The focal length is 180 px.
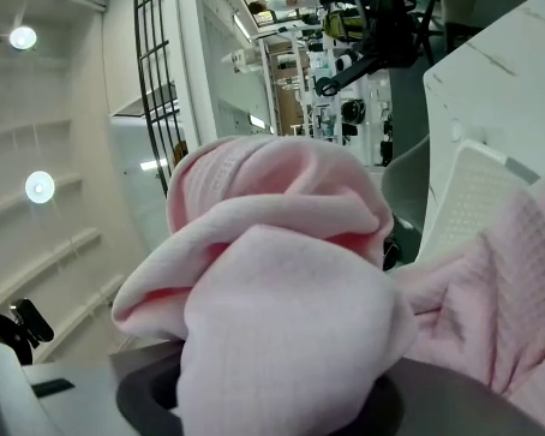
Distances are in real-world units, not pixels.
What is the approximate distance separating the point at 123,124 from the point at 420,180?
223.23 inches

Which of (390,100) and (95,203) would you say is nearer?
(390,100)

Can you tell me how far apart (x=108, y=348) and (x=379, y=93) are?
7823 millimetres

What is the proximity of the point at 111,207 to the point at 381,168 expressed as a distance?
559.9cm

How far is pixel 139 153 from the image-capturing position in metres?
4.245

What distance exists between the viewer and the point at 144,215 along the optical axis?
454.1 cm

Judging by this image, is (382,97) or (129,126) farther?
(129,126)

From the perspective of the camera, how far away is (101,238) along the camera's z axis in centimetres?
329.5

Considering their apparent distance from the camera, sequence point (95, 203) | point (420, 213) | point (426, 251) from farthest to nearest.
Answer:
point (95, 203) > point (420, 213) > point (426, 251)

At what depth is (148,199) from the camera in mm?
4684

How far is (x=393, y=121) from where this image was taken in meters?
2.173

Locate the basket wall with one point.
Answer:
[468,199]

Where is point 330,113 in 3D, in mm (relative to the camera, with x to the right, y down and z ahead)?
(769, -1388, 2245)

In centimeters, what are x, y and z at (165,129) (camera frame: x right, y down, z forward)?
(-193.1, -169.3, 292.3)

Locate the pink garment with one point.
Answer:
(262,339)

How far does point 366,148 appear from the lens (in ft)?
8.371

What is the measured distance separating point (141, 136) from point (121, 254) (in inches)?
127.91

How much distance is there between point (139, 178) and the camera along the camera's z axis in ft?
14.241

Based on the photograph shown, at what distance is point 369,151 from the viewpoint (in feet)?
8.214
